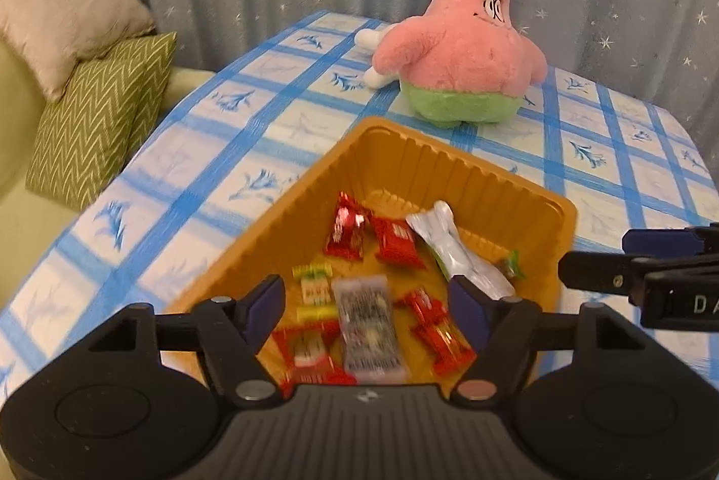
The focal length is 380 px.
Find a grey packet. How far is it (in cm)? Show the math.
Location: (369, 325)
Edges: (341, 335), (394, 327)
Size in the image = sqrt((394 - 341)**2 + (335 - 327)**2) = 54 px
True size ~ 3.7 cm
Distance from the camera = focal length * true size / size in the image = 380 * 3.7 / 54 = 26.0 cm
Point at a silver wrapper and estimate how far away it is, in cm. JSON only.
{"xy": [453, 249], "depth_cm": 30.3}
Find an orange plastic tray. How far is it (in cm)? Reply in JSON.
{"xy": [554, 219], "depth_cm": 29.5}
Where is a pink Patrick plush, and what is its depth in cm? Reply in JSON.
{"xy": [463, 41], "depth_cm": 36.5}
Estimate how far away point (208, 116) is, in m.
0.443
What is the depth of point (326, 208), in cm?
31.3
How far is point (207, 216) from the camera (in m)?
0.339
